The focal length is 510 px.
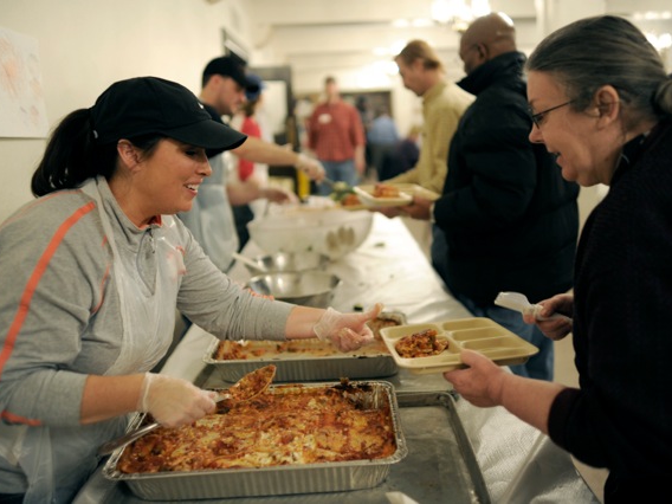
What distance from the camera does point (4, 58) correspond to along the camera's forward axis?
59.0 inches

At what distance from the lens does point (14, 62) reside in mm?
1557

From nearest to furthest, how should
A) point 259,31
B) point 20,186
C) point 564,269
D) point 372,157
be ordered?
1. point 20,186
2. point 564,269
3. point 259,31
4. point 372,157

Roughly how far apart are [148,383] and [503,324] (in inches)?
61.8

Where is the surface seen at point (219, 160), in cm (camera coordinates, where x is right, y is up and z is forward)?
(-63, 50, 278)

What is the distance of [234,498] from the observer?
1.05 meters

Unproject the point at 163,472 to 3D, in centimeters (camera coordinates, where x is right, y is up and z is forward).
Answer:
(-34, -44, 101)

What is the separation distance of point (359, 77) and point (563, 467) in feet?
43.9

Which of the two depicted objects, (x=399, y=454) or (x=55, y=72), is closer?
(x=399, y=454)

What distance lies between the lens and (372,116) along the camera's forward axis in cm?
1392

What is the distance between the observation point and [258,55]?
842 centimetres

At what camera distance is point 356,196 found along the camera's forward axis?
3.10 metres

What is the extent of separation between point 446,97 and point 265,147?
108cm

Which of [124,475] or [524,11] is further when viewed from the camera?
[524,11]

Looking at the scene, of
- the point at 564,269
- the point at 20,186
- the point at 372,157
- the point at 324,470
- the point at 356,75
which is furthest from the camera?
the point at 356,75

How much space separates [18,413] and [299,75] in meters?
13.7

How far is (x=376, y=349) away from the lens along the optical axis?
1.61 m

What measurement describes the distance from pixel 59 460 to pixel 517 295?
1150mm

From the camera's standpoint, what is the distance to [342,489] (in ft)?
3.42

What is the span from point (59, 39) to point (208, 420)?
4.94 ft

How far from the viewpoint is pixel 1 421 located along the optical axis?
1.02 metres

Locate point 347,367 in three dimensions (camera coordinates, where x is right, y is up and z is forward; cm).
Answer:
(3, -34, 148)

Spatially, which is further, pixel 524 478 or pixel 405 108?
pixel 405 108
